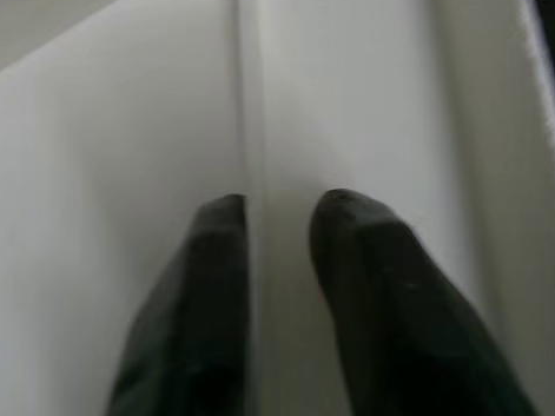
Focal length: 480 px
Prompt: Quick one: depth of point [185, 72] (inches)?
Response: 5.1

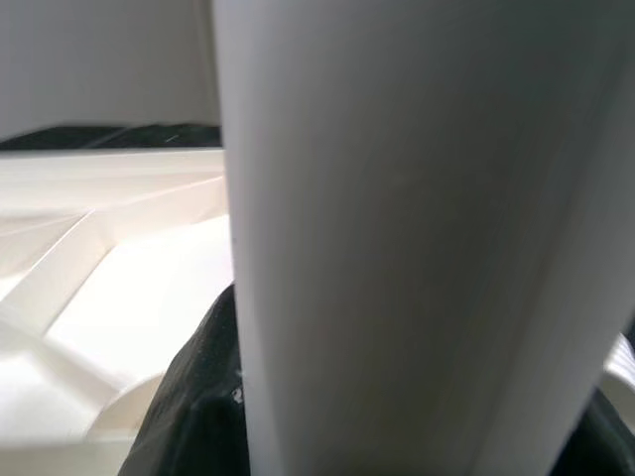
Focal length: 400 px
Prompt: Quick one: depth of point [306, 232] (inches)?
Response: 2.4

